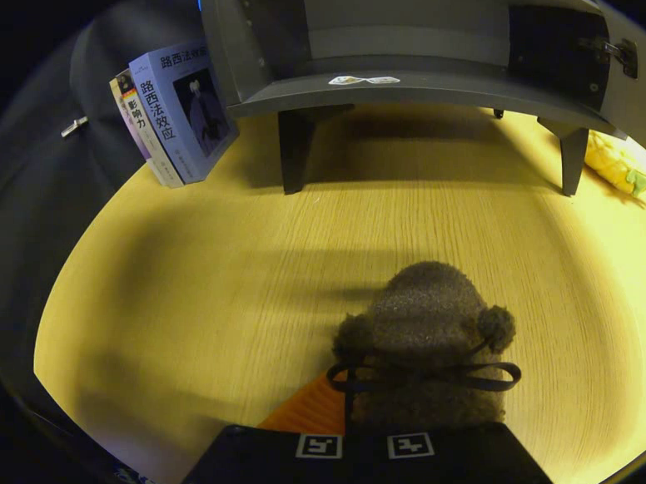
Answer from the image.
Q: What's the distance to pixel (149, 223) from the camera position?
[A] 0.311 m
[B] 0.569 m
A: [A] 0.311 m
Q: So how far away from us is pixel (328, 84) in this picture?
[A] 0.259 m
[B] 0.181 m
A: [B] 0.181 m
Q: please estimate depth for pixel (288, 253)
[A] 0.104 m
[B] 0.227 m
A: [B] 0.227 m
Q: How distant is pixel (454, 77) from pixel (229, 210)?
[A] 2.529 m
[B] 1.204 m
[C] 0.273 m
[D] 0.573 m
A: [C] 0.273 m
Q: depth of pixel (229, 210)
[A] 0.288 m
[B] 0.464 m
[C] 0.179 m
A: [A] 0.288 m
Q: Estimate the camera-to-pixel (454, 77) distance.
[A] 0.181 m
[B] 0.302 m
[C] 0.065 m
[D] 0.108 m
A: [A] 0.181 m
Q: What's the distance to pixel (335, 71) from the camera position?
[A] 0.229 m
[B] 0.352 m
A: [A] 0.229 m
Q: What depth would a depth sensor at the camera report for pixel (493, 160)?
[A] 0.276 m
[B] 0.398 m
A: [A] 0.276 m
